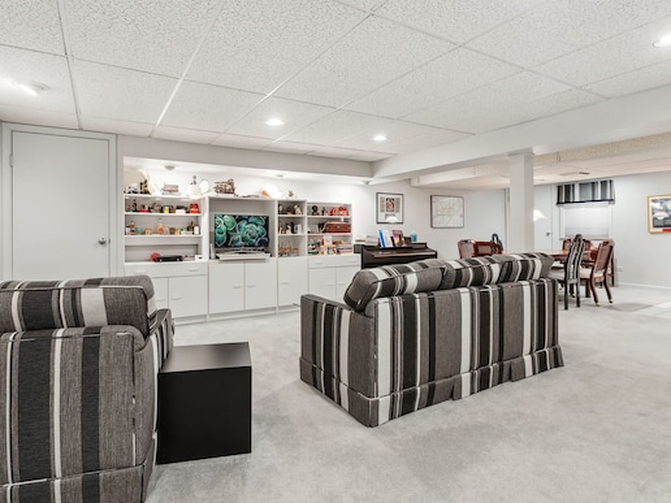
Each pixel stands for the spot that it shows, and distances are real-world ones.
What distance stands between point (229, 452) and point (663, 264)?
8596mm

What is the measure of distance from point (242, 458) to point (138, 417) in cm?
61

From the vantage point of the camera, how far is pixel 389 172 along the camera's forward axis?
20.7 feet

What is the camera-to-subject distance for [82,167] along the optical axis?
4.40m

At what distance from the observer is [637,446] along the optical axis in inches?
80.9

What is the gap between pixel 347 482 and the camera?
1.75 meters

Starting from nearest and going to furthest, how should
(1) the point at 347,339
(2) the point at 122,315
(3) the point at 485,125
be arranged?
(2) the point at 122,315
(1) the point at 347,339
(3) the point at 485,125

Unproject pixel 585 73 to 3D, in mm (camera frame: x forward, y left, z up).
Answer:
(3069, -1839, 1311)

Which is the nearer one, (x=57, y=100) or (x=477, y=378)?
(x=477, y=378)

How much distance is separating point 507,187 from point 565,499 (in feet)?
28.5

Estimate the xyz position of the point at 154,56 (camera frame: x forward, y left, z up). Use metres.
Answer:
(2.62, 1.18, 1.27)

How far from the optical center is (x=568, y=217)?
9.02 metres

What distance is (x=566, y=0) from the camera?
6.84ft

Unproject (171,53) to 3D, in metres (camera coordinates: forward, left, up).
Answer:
(2.59, 1.06, 1.27)

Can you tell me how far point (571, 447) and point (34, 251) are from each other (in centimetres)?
493

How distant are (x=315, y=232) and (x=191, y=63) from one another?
425cm

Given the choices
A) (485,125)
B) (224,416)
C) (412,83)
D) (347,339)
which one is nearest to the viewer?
(224,416)

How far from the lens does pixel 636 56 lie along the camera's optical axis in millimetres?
2773

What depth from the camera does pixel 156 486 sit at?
171 centimetres

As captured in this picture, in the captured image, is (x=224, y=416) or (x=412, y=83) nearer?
(x=224, y=416)

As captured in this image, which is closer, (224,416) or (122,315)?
(122,315)

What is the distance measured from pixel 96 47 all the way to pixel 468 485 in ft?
10.2

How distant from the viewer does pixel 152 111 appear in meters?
3.75
